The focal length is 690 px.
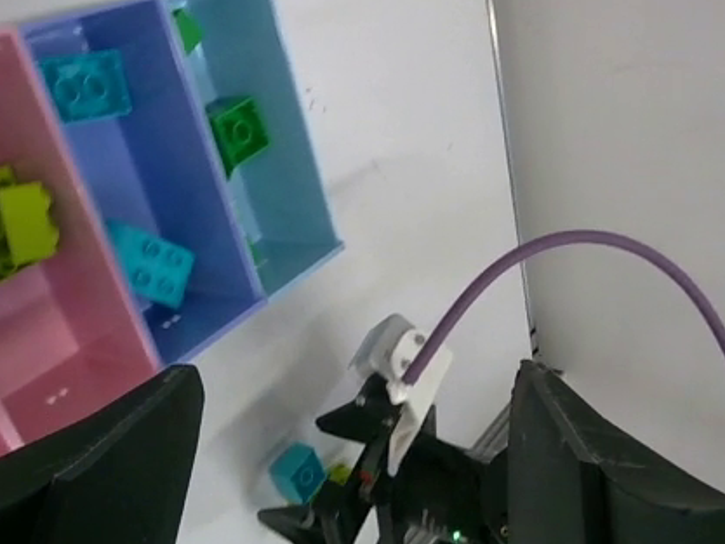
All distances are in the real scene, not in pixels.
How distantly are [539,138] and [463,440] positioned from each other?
35.8 cm

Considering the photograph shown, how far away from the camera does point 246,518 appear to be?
48.1 centimetres

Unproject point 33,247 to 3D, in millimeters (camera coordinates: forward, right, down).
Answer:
(292, -142, -10)

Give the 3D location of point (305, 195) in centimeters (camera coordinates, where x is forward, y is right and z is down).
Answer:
(43.0, -3.6, -4.7)

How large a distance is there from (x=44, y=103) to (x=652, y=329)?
2.409 ft

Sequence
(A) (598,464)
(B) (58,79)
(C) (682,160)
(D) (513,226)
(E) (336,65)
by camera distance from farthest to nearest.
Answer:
(D) (513,226), (C) (682,160), (E) (336,65), (B) (58,79), (A) (598,464)

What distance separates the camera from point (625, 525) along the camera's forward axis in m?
0.069

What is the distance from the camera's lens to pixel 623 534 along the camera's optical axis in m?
0.069

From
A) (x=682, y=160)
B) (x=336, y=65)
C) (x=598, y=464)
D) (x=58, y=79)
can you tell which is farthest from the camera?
(x=682, y=160)

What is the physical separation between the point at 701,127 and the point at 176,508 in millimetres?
710

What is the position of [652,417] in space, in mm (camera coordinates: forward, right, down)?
(869, 372, 188)

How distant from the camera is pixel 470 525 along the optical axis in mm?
389

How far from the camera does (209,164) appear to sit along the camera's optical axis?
0.352 m

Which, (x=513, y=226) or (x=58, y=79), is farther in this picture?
(x=513, y=226)

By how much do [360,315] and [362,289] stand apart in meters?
0.022

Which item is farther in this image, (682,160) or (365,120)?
(682,160)

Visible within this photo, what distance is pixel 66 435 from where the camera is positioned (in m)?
0.100

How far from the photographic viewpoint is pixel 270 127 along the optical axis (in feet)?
1.379

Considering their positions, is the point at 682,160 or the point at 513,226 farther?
the point at 513,226

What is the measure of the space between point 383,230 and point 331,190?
0.076 meters

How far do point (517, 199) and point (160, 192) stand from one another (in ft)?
1.768

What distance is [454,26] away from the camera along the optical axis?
660mm

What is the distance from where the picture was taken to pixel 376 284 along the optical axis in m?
0.587
